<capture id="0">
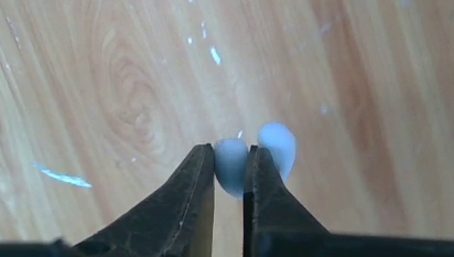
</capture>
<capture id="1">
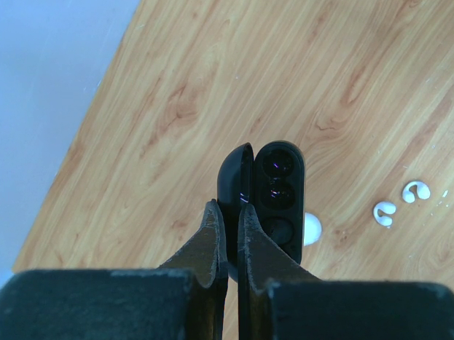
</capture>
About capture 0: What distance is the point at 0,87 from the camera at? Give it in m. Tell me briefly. Roughly 0.244 m from the viewpoint.
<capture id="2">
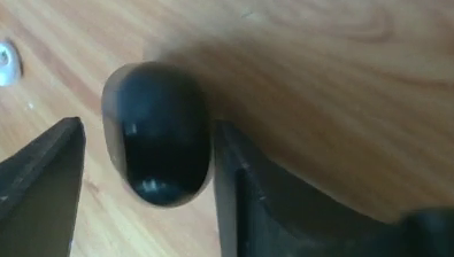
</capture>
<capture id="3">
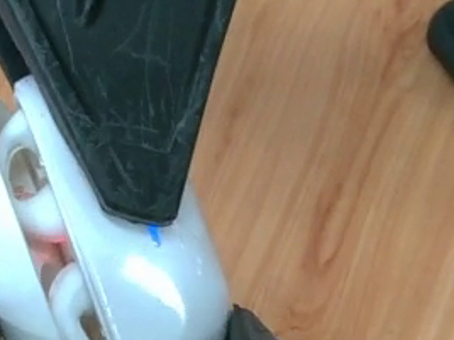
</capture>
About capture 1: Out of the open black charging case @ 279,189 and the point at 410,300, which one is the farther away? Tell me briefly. The open black charging case @ 279,189, by depth.
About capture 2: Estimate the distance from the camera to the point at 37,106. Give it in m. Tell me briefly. Roughly 0.292 m.
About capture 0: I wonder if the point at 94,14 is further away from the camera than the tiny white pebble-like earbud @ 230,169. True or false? true
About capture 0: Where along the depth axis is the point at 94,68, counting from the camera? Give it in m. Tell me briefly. Roughly 0.228 m from the viewpoint.
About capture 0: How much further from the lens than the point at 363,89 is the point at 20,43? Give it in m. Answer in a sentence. Depth difference is 0.031 m.
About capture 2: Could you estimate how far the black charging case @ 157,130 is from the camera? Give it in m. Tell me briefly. Approximately 0.139 m.
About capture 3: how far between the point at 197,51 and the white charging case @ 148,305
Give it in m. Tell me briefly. Around 0.044 m, point to point.
